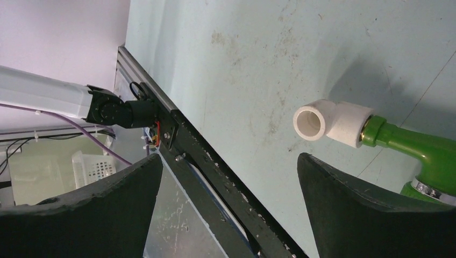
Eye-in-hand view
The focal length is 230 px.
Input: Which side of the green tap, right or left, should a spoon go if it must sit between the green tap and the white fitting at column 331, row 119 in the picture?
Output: Left
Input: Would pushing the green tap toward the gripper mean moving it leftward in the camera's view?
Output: Yes
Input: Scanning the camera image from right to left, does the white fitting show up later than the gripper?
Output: No
